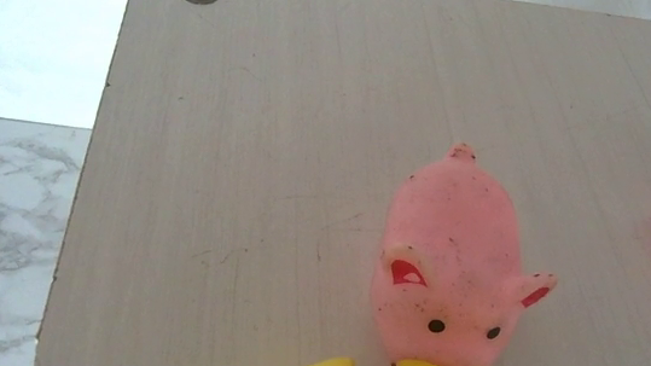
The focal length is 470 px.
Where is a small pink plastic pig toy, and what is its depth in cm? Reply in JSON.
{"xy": [451, 288], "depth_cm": 8.3}
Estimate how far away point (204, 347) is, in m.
0.10
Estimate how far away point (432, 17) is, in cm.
16.8
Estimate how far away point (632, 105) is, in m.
0.16
